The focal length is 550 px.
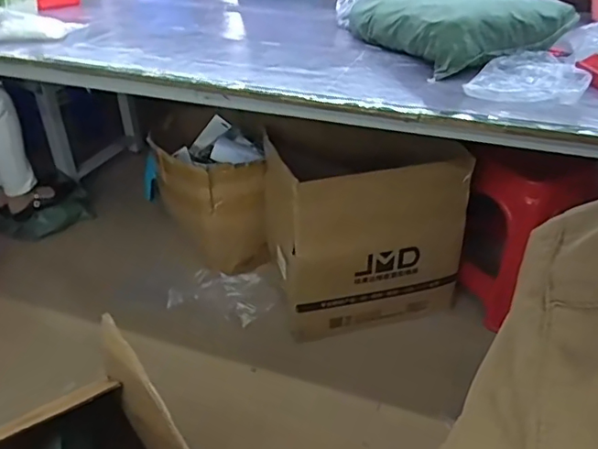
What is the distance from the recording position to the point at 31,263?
198.5 centimetres

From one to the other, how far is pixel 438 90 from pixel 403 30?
0.229 metres

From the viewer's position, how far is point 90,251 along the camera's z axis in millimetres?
2000

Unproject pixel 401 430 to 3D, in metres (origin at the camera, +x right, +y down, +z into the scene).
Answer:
(0.251, 0.503, 1.326)

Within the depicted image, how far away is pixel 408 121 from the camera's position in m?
1.105

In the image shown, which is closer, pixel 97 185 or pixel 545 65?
pixel 545 65

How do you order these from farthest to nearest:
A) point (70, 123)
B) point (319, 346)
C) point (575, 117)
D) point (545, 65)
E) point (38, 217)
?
1. point (70, 123)
2. point (38, 217)
3. point (319, 346)
4. point (545, 65)
5. point (575, 117)

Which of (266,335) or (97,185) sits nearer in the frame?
(266,335)

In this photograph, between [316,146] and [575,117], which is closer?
[575,117]

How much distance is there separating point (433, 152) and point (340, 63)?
37.8cm

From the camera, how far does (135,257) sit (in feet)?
6.653

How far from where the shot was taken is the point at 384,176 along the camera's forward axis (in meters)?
1.274

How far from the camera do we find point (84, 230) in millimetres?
1977

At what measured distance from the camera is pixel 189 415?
55.10 inches

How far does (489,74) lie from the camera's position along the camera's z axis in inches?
45.69

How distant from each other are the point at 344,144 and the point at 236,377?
69.9 cm

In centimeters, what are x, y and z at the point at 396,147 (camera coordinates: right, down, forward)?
(27.4, -21.3, 151.2)

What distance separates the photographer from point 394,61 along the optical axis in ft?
4.348

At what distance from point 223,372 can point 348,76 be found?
2.651ft

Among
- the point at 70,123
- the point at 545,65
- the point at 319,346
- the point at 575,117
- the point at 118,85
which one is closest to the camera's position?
the point at 575,117

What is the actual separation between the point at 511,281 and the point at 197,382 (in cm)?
87.4

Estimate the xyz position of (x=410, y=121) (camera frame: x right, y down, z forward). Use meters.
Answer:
(0.228, -0.210, 1.104)

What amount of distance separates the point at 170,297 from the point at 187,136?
2.341 feet
